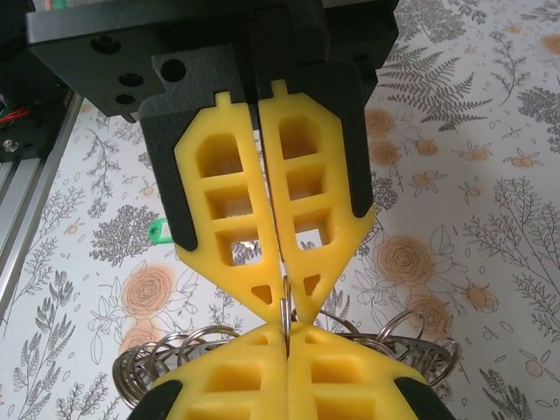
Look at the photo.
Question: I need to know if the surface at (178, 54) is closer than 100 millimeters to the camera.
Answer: Yes.

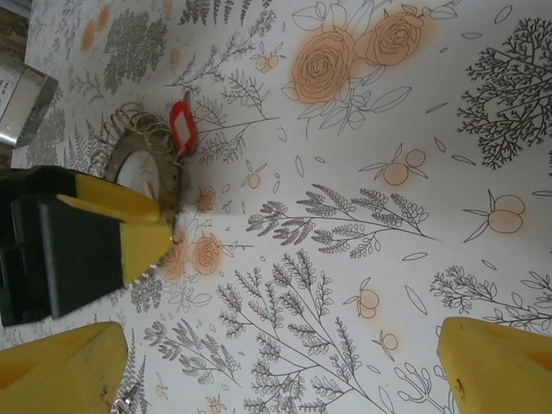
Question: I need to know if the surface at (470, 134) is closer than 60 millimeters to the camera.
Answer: No.

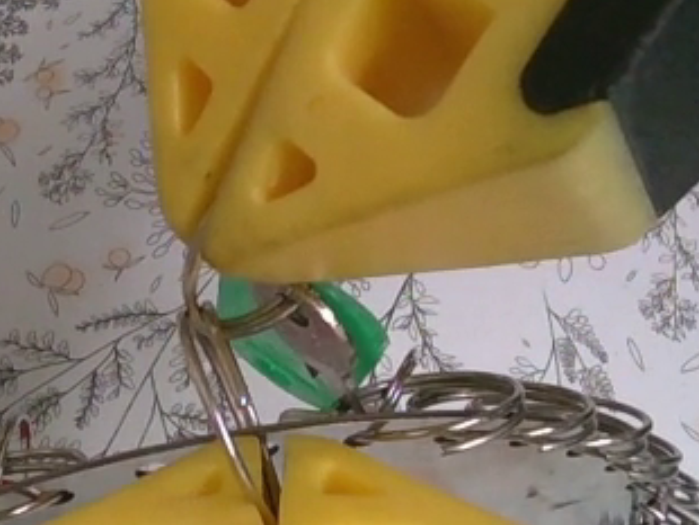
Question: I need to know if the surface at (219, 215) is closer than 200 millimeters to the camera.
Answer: Yes.

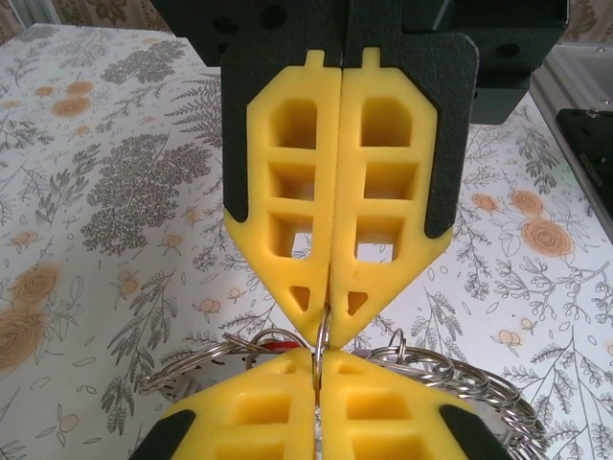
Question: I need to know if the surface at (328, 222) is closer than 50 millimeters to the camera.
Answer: No.

